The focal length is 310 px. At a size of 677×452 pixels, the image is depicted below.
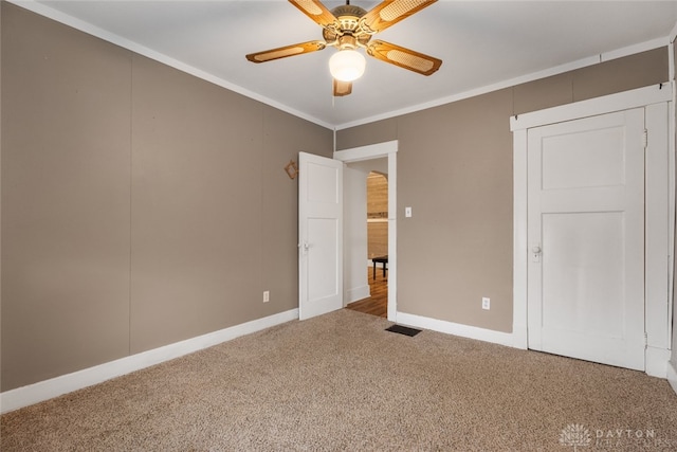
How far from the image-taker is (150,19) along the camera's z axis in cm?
209

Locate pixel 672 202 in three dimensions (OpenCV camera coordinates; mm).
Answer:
(2385, -166, 2182)

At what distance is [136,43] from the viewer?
237 cm

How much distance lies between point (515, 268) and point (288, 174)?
8.40ft

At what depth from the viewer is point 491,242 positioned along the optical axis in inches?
117

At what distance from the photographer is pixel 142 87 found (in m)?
2.41

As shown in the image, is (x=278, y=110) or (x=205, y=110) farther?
(x=278, y=110)

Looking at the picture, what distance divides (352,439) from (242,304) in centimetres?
188

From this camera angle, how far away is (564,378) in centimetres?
223

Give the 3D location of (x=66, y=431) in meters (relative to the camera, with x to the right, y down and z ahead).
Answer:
(-1.48, 1.11, 1.66)

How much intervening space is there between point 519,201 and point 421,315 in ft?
5.12

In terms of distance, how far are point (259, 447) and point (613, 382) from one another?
2410 millimetres

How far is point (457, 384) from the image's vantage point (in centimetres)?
215

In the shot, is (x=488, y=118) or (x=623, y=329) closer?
(x=623, y=329)

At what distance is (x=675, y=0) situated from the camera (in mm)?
1869

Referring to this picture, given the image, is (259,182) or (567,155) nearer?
(567,155)

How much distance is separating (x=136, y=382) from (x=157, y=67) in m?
2.44

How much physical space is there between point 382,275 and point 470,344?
3.88 meters

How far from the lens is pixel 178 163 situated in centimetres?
263

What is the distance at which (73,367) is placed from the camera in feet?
6.81

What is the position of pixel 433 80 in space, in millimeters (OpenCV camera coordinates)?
(896, -1371, 2889)
